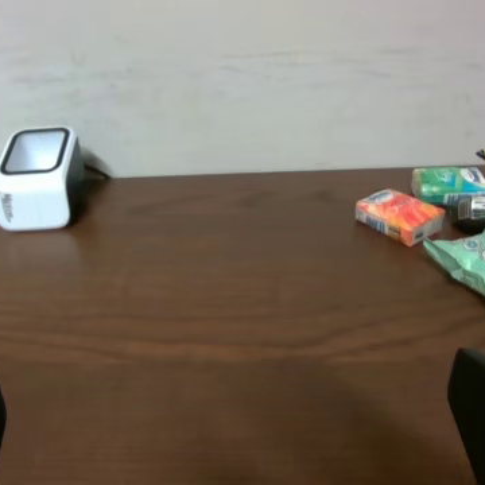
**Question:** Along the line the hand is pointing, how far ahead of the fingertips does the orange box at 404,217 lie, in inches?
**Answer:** 13 inches ahead.

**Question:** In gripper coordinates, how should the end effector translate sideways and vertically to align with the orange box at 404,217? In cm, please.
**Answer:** It's 18 centimetres to the right and 8 centimetres down in the gripper's frame.

